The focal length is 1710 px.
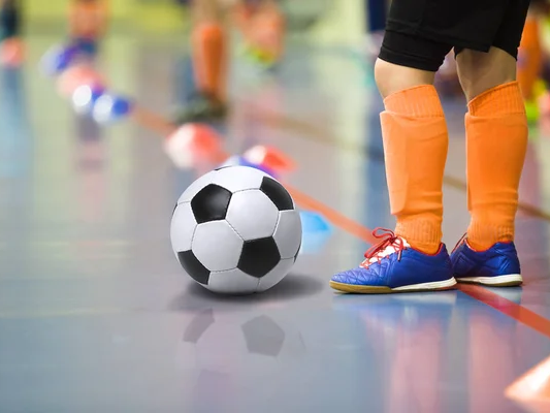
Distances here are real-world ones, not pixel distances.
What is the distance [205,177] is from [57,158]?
136 inches

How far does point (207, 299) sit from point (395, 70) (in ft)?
2.41

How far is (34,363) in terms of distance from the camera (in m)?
3.37

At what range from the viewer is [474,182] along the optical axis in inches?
177

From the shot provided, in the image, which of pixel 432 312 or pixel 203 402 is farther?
pixel 432 312

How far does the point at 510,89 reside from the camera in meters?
4.37

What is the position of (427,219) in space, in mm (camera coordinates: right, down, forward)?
(385, 32, 4308)

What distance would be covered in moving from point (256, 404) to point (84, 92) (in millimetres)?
9074

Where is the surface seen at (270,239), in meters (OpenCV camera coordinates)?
(-0.01, 0.08, 4.30)

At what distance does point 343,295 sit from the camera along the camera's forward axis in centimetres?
432

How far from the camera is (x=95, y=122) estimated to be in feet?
33.5

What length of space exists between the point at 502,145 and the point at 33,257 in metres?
1.44

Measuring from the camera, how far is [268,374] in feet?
10.7

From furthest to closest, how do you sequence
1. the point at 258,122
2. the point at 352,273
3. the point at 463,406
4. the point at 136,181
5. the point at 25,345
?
1. the point at 258,122
2. the point at 136,181
3. the point at 352,273
4. the point at 25,345
5. the point at 463,406

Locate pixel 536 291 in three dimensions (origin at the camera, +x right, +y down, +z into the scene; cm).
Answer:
(67, 22, 437)

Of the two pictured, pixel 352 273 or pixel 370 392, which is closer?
pixel 370 392

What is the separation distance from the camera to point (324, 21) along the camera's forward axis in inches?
911

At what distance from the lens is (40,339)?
365 cm

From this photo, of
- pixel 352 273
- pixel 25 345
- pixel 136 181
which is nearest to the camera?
pixel 25 345

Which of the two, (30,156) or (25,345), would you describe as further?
(30,156)

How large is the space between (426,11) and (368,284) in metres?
0.72

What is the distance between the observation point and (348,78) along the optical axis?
1534cm

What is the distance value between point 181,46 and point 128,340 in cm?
1866
